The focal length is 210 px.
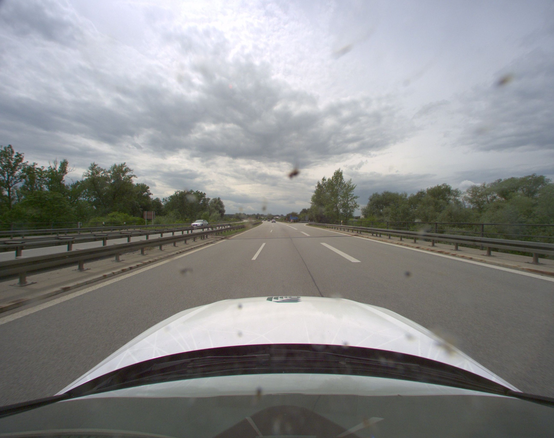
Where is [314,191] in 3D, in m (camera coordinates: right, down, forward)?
(7.72, -5.99, 47.85)

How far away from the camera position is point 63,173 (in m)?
53.7

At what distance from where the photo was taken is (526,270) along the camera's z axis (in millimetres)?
5535

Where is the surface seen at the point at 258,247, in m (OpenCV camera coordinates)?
(-1.32, 1.69, 11.97)

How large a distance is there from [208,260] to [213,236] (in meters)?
10.9

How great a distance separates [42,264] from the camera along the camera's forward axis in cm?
478

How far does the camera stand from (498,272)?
5.44 m

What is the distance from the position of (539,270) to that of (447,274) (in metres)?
2.30

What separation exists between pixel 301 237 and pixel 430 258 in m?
10.6

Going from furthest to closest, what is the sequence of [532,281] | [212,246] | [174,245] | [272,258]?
[212,246], [174,245], [272,258], [532,281]

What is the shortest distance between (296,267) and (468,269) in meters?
4.86

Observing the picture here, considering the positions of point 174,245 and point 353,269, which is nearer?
point 353,269

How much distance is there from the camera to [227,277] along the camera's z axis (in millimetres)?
5670

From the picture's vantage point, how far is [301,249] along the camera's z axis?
35.3ft

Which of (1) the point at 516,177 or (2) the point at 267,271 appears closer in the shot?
(2) the point at 267,271

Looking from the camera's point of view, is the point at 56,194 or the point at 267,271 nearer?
the point at 267,271

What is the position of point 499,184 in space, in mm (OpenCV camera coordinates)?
(46494, -7061, 44028)

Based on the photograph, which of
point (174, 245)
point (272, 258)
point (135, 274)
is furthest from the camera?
point (174, 245)

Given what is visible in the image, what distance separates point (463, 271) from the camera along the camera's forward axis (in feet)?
18.6

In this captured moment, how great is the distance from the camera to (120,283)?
551cm

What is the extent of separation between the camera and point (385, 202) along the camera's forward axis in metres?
66.4

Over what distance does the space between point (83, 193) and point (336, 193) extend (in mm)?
63301

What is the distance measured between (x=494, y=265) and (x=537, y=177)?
5954 cm
